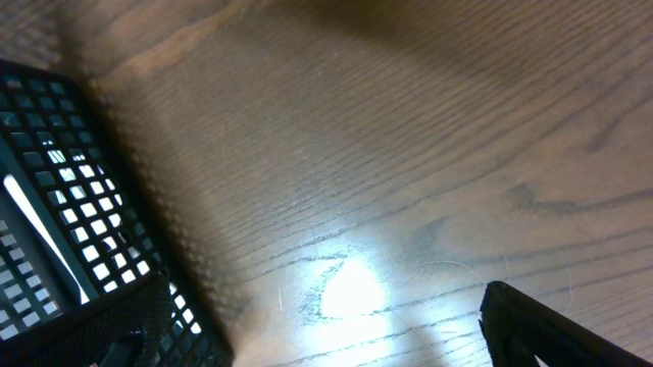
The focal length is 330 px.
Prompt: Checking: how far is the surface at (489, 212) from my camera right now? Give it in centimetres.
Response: 22 centimetres

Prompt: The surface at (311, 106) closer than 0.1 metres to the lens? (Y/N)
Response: N

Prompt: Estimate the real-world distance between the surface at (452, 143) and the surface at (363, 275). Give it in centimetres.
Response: 11 centimetres

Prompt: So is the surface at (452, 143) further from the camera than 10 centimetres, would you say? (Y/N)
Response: Y

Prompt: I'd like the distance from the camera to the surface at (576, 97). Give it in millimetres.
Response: 199 millimetres

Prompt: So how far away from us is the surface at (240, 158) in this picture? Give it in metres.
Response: 0.24 metres

